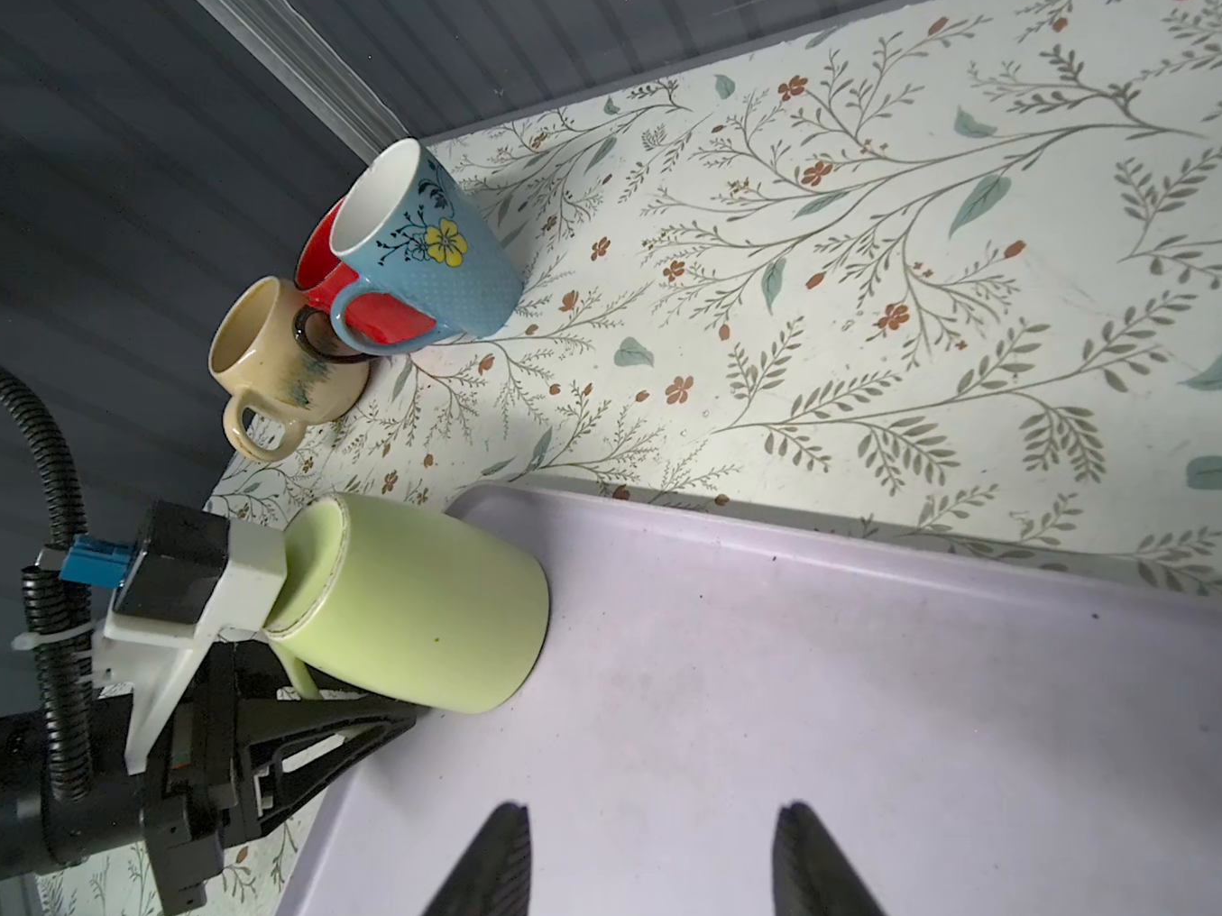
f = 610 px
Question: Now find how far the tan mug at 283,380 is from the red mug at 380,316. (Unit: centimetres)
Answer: 10.6 centimetres.

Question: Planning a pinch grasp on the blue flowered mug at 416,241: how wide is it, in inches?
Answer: 4.3 inches.

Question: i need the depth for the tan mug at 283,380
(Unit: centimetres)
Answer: 44.7 centimetres.

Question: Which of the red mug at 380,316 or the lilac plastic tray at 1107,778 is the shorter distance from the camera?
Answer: The lilac plastic tray.

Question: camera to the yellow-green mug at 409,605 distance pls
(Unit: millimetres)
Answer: 249 millimetres.

